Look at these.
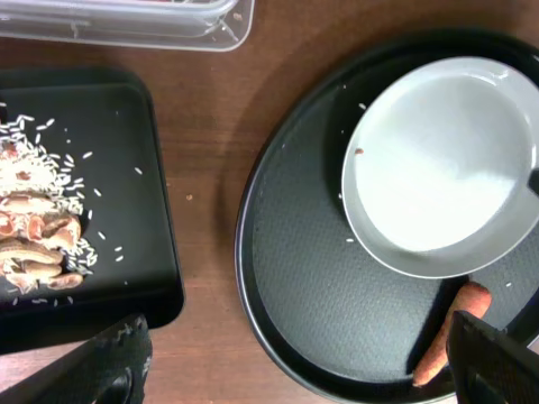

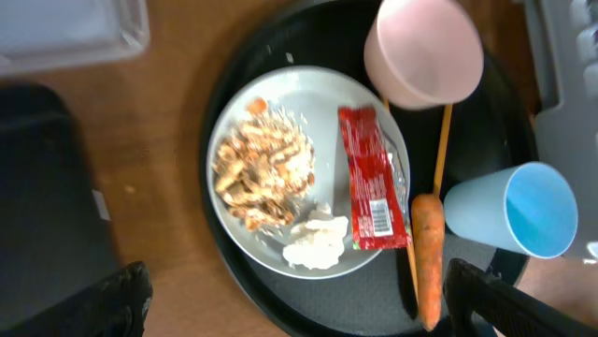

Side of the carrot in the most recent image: right.
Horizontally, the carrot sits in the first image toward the right.
